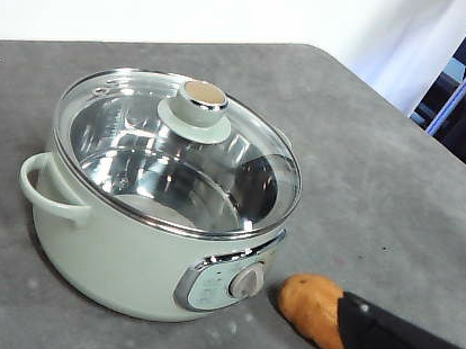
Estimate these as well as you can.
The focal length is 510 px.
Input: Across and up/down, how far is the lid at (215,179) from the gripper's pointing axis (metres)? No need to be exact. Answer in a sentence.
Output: It's 0.05 m to the right and 0.10 m down in the gripper's frame.
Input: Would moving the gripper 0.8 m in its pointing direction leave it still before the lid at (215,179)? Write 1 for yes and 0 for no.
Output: 0
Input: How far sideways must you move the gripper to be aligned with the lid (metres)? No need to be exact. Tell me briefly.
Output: 0.05 m to the right, more or less.
